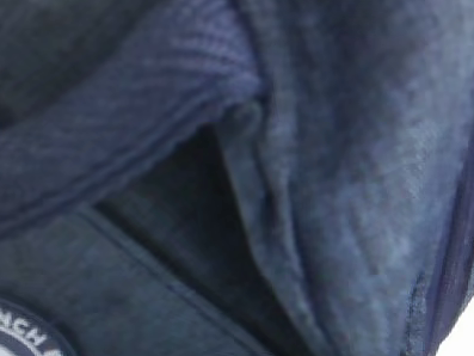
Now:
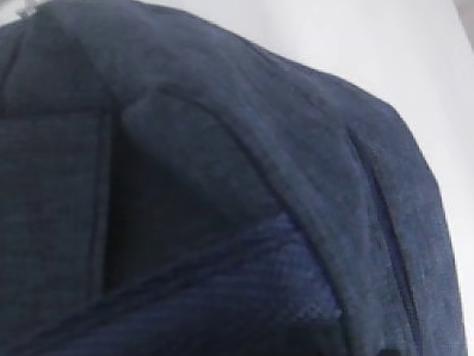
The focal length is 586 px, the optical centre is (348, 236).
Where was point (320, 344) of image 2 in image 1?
moved
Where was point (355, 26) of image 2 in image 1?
out of view
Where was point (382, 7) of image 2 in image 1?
out of view
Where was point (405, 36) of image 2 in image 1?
out of view
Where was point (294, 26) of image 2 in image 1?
out of view
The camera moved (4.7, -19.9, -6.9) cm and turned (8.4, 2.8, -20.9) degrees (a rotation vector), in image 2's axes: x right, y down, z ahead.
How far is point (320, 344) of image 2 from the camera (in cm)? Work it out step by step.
Same point in image 1: it moved, so can't triangulate
Estimated depth ~ 10.1 cm
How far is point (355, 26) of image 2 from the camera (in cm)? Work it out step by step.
Same point in image 1: out of view, so can't triangulate
Estimated depth ~ 59.3 cm
